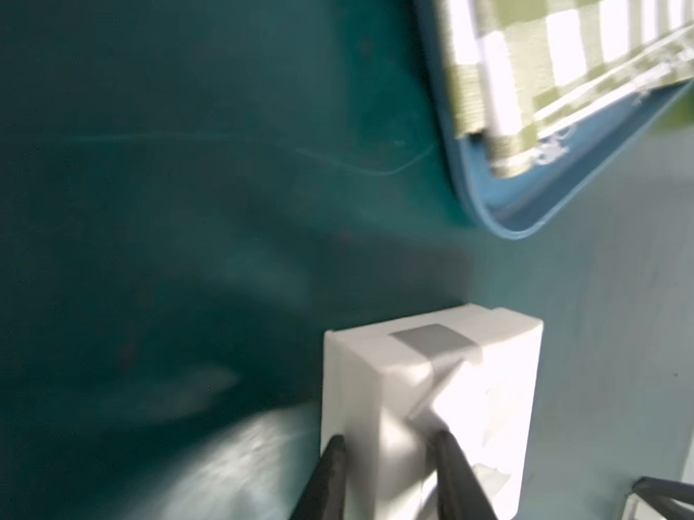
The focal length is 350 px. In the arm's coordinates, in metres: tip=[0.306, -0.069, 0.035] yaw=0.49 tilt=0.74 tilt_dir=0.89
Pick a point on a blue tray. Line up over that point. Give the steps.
Blue tray: pixel (523, 213)
Where the gripper would land: (390, 458)
Offset right in the picture ≈ 0.086 m
Offset up in the picture ≈ 0.057 m
Picture right, in the arm's axes = (cos(yaw), sin(yaw)) = (cos(0.49), sin(0.49)) = (0.882, 0.471)
Picture up, in the arm's axes = (-sin(yaw), cos(yaw)) = (-0.471, 0.882)
Move = offset right × picture right + offset up × picture up = 0.086 × (0.882, 0.471) + 0.057 × (-0.471, 0.882) = (0.049, 0.091) m
Target = tip + move = (0.306, -0.069) + (0.049, 0.091) = (0.355, 0.022) m
Distance to move = √(0.049² + 0.091²) = 0.103 m
Lined up before the move (within 0.02 m)? 0.103 ≥ 0.02, so no
